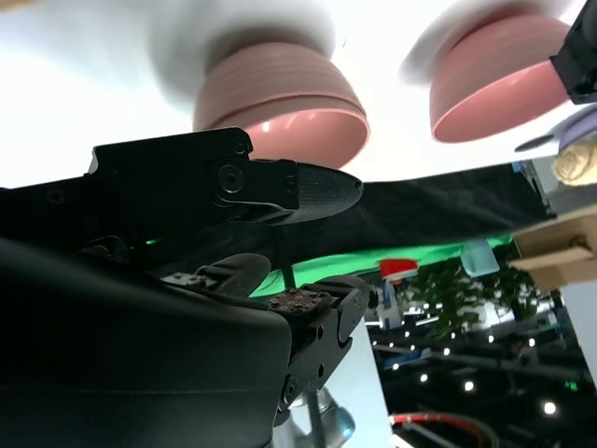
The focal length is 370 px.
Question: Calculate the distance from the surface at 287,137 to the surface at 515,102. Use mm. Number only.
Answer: 211

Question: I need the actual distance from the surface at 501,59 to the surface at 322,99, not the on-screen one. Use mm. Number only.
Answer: 131

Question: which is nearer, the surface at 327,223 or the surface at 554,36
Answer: surface at 554,36

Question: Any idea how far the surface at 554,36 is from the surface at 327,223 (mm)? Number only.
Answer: 690

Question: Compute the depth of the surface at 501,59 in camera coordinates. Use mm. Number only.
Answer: 243

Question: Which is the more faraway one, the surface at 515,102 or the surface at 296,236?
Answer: surface at 296,236

